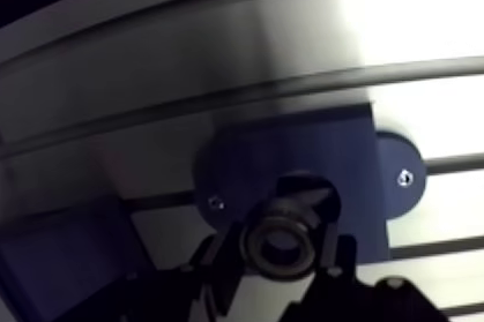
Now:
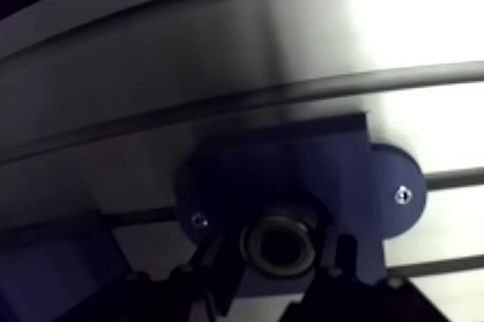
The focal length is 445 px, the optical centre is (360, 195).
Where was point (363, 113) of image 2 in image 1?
[368, 104]
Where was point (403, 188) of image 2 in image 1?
[405, 172]
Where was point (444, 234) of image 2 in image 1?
[442, 216]
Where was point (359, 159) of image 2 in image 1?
[366, 144]
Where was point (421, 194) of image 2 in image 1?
[421, 178]
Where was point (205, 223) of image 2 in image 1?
[221, 206]
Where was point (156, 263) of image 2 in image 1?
[174, 246]
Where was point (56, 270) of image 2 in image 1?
[72, 255]
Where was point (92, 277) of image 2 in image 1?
[109, 261]
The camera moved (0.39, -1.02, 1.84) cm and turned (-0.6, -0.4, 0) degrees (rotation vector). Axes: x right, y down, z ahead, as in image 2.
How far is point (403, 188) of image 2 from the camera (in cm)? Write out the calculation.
Same point in image 1: (405, 172)
Lens distortion: small
With the camera's turn undone = (405, 172) rotated by (0.6, 0.4, 0) degrees = (408, 167)
Disparity in y = 167 - 188 = -21 px
Pixels from centre = 167 - 195 = -28 px
Depth = (focal length * move down - pixels from centre * move ahead) / disparity = (445 * (-1.02) - (-28) * 1.84) / (-21) = (-453.9 - (-51.52)) / (-21) = -402.38 / (-21) = 19.2 cm
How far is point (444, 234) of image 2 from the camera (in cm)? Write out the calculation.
Same point in image 1: (442, 216)
Lens distortion: small
With the camera's turn undone = (442, 216) rotated by (0.6, 0.4, 0) degrees = (445, 211)
Disparity in y = 211 - 234 = -23 px
Pixels from centre = 211 - 195 = 16 px
Depth = (focal length * move down - pixels from centre * move ahead) / disparity = (445 * (-1.02) - 16 * 1.84) / (-23) = (-453.9 - 29.44) / (-23) = -483.34 / (-23) = 21.0 cm
